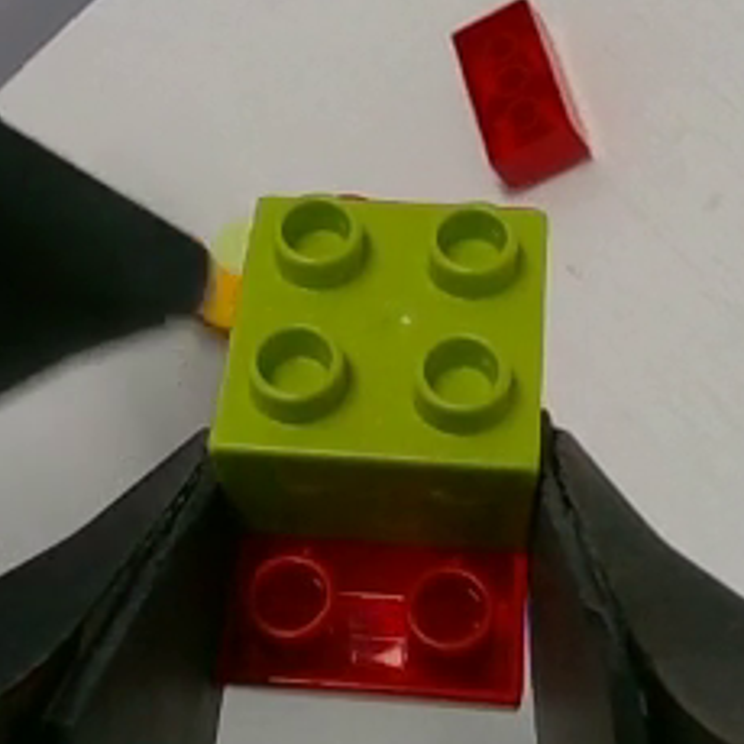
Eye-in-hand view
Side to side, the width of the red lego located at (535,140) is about 31 millimetres.
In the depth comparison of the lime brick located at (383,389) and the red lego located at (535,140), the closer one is the lime brick.
